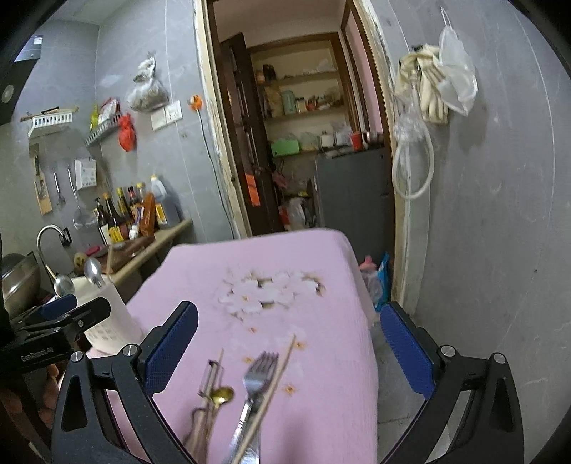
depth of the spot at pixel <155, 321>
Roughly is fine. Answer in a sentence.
The spot at pixel <155, 321> is at a depth of 333 millimeters.
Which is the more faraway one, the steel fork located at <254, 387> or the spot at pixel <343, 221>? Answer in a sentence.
Comparing the spot at pixel <343, 221> and the steel fork located at <254, 387>, the more distant object is the spot at pixel <343, 221>.
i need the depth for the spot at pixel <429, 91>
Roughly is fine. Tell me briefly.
The spot at pixel <429, 91> sits 440 millimeters from the camera.
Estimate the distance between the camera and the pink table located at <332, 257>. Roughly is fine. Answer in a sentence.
Along the camera's viewing axis, the pink table located at <332, 257> is 431 millimeters out.
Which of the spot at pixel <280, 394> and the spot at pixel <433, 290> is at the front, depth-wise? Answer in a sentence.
Weighing the spot at pixel <280, 394> against the spot at pixel <433, 290> for camera distance, the nearer is the spot at pixel <280, 394>.
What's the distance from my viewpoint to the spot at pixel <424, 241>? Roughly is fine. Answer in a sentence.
Looking through the camera, the spot at pixel <424, 241> is about 845 millimeters away.
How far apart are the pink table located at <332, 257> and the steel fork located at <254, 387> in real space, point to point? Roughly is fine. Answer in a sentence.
From the pink table located at <332, 257> to the steel fork located at <254, 387> it is 296 millimeters.
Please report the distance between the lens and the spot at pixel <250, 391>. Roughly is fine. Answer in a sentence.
Measured from the camera, the spot at pixel <250, 391> is 191 millimeters away.
